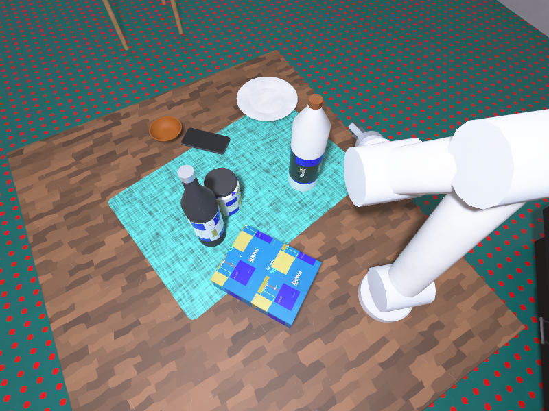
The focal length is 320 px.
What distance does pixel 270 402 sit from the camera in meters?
0.68

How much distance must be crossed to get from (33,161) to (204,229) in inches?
25.06

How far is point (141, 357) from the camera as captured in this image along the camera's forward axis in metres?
0.72

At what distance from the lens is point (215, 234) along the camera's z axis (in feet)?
2.56

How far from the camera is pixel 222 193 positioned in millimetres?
778

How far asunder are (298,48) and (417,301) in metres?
1.95

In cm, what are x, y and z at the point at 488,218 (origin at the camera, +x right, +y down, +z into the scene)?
(25.7, 1.6, 38.2)

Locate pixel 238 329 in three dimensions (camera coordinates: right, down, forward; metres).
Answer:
(-0.085, 0.291, 0.747)

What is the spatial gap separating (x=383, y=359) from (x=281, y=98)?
2.742 ft

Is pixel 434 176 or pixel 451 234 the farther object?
pixel 451 234

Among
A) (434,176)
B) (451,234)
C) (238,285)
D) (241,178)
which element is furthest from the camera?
(241,178)

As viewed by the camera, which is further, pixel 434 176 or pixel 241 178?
pixel 241 178

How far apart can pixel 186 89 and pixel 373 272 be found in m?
0.87

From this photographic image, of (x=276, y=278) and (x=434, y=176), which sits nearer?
(x=434, y=176)

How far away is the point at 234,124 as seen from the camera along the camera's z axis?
1.04 m

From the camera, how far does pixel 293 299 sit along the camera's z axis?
28.30 inches

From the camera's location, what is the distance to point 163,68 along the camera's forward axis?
203.5 cm

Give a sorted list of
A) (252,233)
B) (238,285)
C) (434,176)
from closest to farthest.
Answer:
(434,176)
(238,285)
(252,233)

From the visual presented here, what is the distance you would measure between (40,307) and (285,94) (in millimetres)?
1337

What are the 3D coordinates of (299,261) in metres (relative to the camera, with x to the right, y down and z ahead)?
(0.060, 0.134, 0.760)

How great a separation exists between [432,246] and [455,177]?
0.14 m

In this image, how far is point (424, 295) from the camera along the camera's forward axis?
0.64 metres

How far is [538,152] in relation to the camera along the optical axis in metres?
0.29
